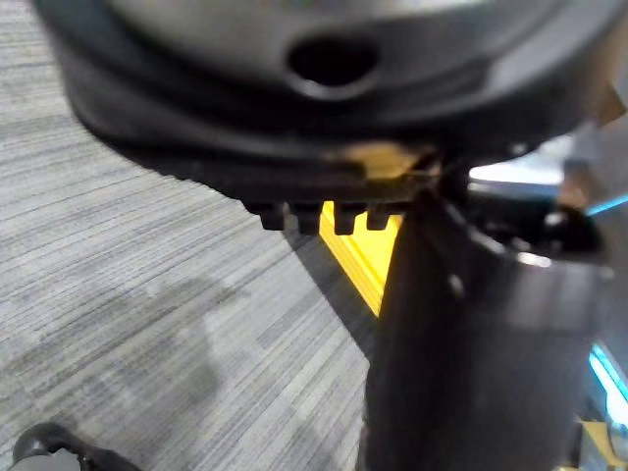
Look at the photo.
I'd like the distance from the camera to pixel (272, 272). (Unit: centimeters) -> Approximately 67.9 cm.
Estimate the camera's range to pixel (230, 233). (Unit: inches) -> The depth is 25.7 in.
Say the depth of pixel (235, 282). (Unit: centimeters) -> About 62.6 cm from the camera.
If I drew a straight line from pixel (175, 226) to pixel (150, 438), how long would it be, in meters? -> Around 0.374 m, point to point.
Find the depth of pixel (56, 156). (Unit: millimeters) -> It's roughly 520 mm from the lens.
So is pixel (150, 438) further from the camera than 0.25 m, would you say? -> Yes.
